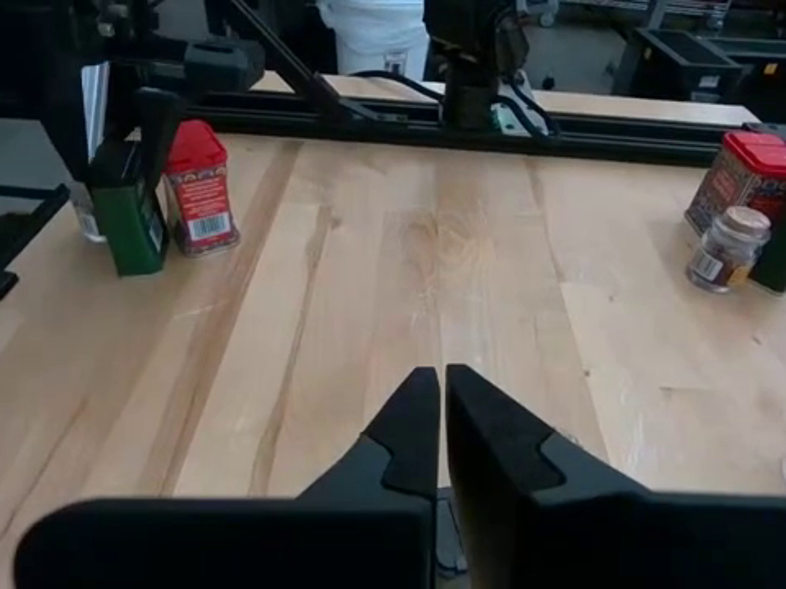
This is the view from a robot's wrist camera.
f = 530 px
The jar at (727,254) is at a depth of 15.6 in.
The horizontal offset in the image from the tool tip to the jar at (727,254) is 9.7 in to the right.
